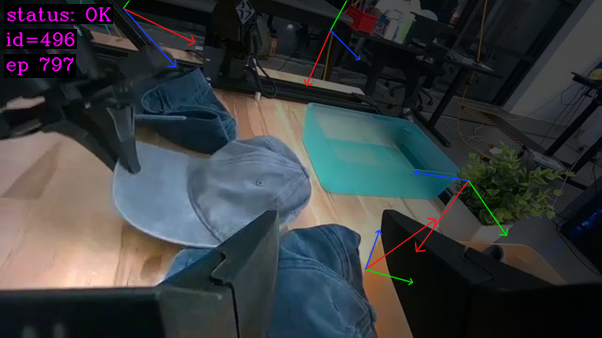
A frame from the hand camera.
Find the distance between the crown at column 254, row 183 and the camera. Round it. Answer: Roughly 11 inches.
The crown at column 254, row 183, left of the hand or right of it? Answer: Left.
